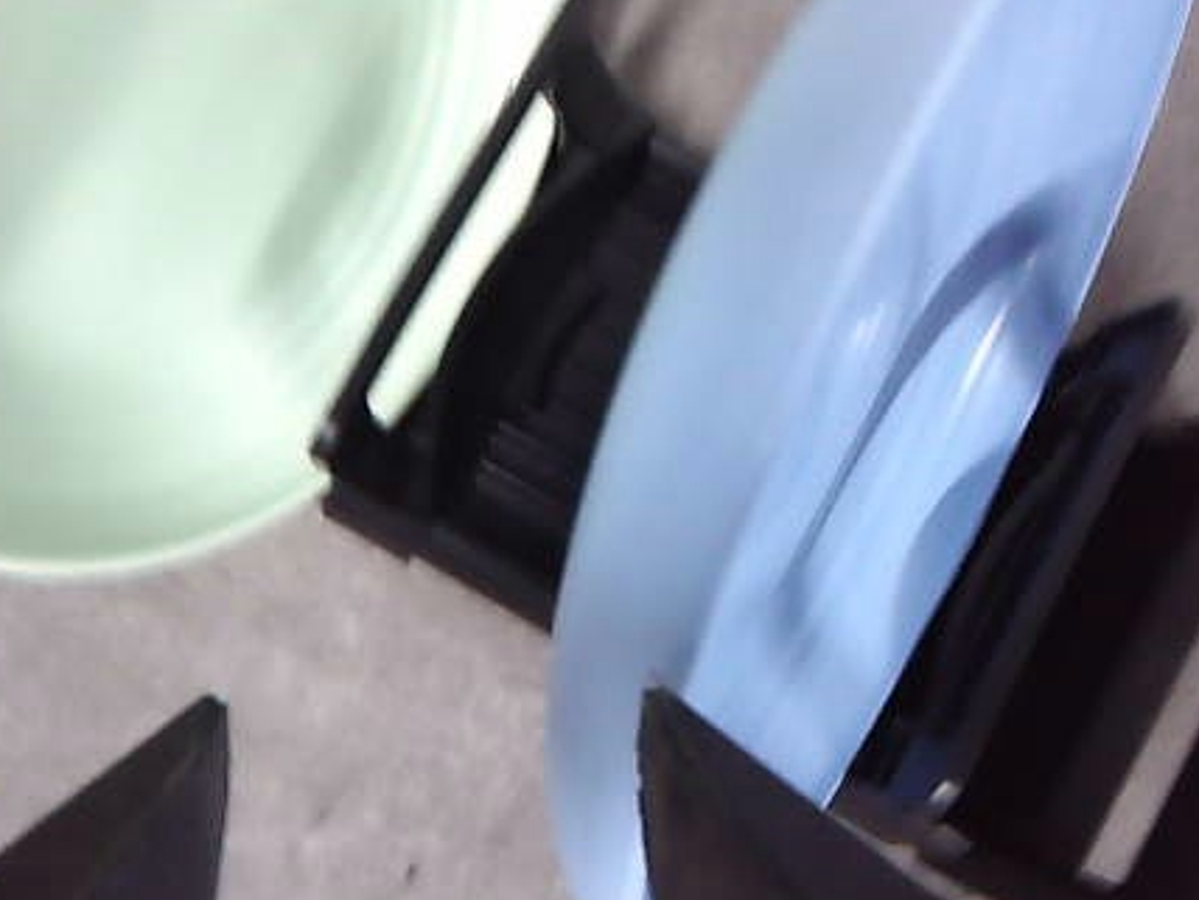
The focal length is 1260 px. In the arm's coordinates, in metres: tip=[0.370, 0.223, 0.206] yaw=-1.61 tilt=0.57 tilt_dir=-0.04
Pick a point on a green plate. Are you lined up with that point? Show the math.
Green plate: at (21, 133)
Where the gripper would land: (425, 709)
Gap right in the image ~ -0.072 m
Gap up in the image ~ 0.096 m
Image right, in the arm's axes = (cos(yaw), sin(yaw)) = (cos(-1.61), sin(-1.61)) = (-0.039, -0.999)
Image up, in the arm's axes = (-sin(yaw), cos(yaw)) = (0.999, -0.039)
Move = gap right * image right + gap up * image up = -0.072 * (-0.039, -0.999) + 0.096 * (0.999, -0.039) = (0.099, 0.068) m
Goal = tip + move = (0.370, 0.223) + (0.099, 0.068) = (0.469, 0.291) m
Distance to move = sqrt(0.099**2 + 0.068**2) = 0.120 m
Lined up (within 0.02 m)? 0.120 >= 0.02, so no
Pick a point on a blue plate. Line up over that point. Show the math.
Blue plate: at (914, 326)
Where the gripper would land: (425, 709)
Gap right in the image ~ 0.090 m
Gap up in the image ~ 0.074 m
Image right, in the arm's axes = (cos(yaw), sin(yaw)) = (cos(-1.61), sin(-1.61)) = (-0.039, -0.999)
Image up, in the arm's axes = (-sin(yaw), cos(yaw)) = (0.999, -0.039)
Move = gap right * image right + gap up * image up = 0.090 * (-0.039, -0.999) + 0.074 * (0.999, -0.039) = (0.070, -0.093) m
Goal = tip + move = (0.370, 0.223) + (0.070, -0.093) = (0.440, 0.130) m
Distance to move = sqrt(0.070**2 + (-0.093)**2) = 0.116 m
Already lined up (within 0.02 m)? 0.116 >= 0.02, so no
